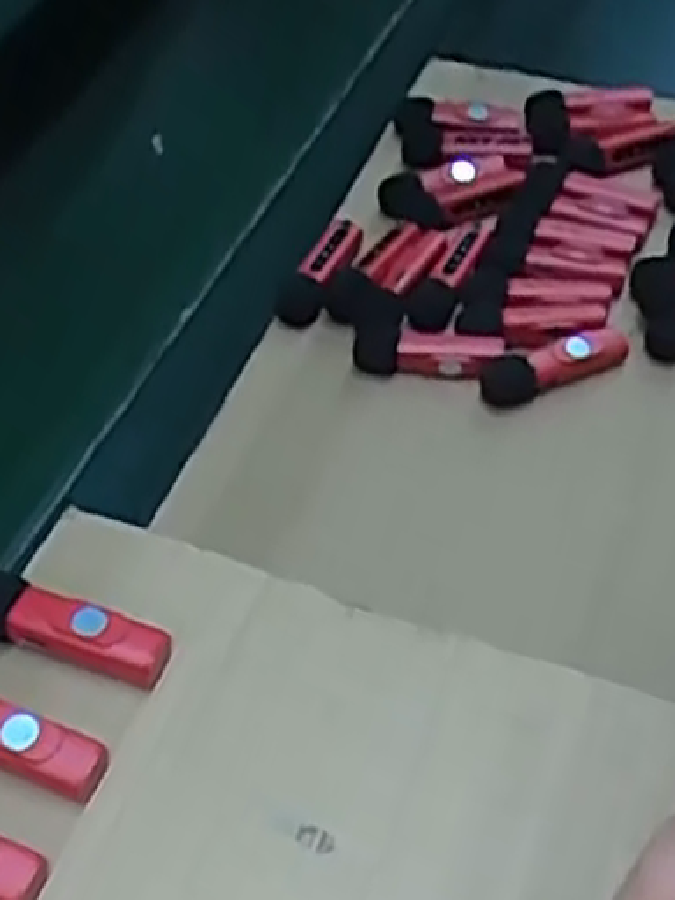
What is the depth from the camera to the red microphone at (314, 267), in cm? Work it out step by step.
Edges: (350, 220), (284, 323)
True span across the line of sight ~ 5.6 cm
Span in the image = sqrt((350 - 284)**2 + (323 - 220)**2) = 122 px
Focal length ~ 1260 px
Depth = focal length * true span / span in the image = 1260 * 5.6 / 122 = 57.8 cm
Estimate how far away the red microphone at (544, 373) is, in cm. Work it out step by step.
Edges: (480, 391), (628, 342)
True span across the line of sight ~ 6.6 cm
Span in the image = sqrt((628 - 480)**2 + (391 - 342)**2) = 156 px
Depth = focal length * true span / span in the image = 1260 * 6.6 / 156 = 53.3 cm
